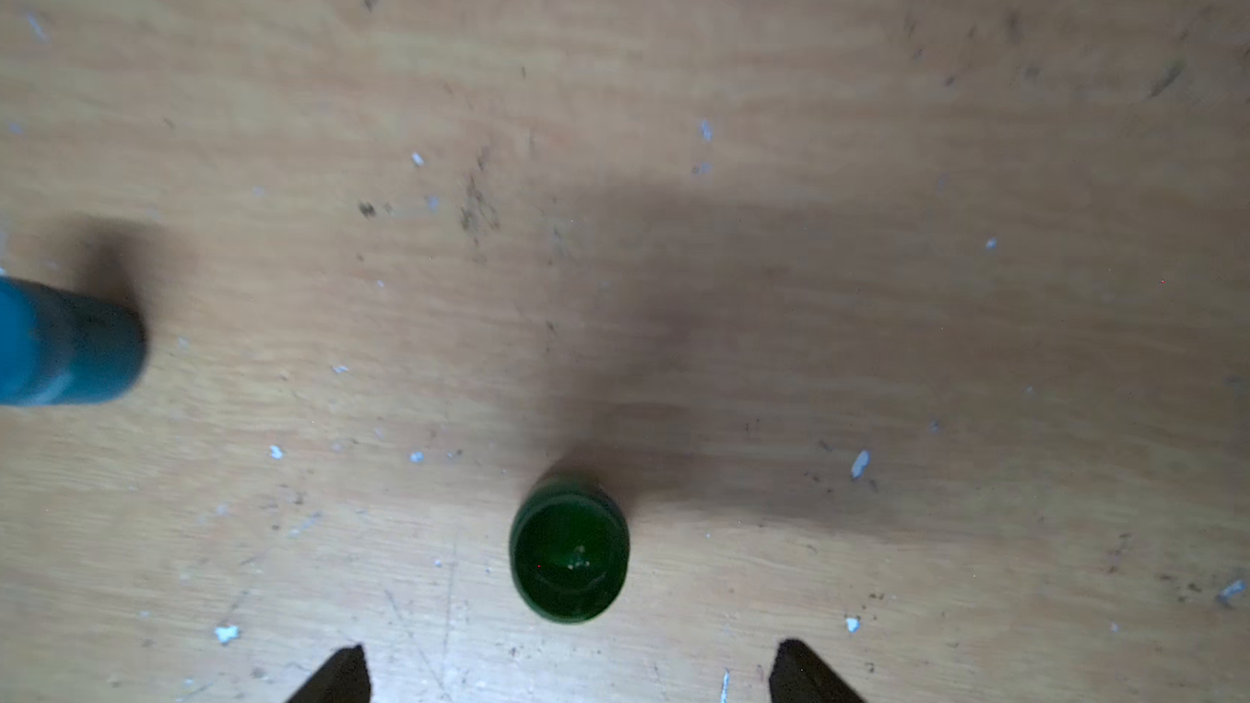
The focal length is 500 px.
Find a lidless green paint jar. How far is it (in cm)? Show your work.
Location: (570, 523)
Endpoints: (510, 549), (628, 549)
Span in the image = 628 − 510 = 118 px
Real span ≈ 3.0 cm
Distance from the camera = focal length × real span / span in the image = 500 × 3.0 / 118 = 12.7 cm
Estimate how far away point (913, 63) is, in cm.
15.5
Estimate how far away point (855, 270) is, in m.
0.154
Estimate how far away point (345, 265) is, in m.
0.162
